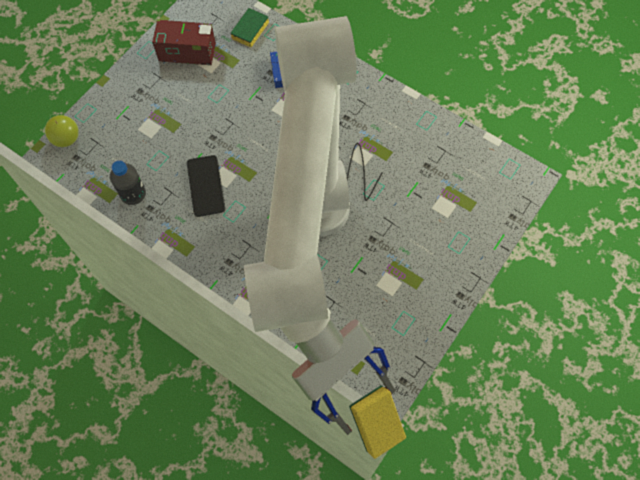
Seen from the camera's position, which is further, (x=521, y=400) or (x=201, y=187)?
(x=521, y=400)

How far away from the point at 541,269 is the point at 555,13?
1103 mm

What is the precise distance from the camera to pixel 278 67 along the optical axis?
174.4cm

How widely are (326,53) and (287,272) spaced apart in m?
0.335

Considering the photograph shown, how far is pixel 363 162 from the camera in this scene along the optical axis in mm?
1670

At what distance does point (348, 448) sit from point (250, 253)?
0.626m

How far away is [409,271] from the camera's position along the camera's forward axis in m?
1.568

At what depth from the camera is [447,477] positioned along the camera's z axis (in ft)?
7.220

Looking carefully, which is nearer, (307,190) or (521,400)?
(307,190)

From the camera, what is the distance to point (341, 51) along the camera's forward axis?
109.9 centimetres

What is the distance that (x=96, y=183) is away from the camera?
5.434 ft

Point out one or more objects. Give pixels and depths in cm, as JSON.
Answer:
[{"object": "phone", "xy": [205, 186], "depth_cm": 164.2}, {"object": "sponge", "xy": [249, 27], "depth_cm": 179.7}]

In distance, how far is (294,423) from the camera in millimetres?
2172

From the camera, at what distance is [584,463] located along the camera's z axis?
221.5cm

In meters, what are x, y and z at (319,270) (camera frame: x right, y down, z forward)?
(-0.001, 0.045, 1.069)

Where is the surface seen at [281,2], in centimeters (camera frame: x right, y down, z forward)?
(-15.4, -95.3, 291.8)

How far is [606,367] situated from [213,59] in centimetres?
155.3
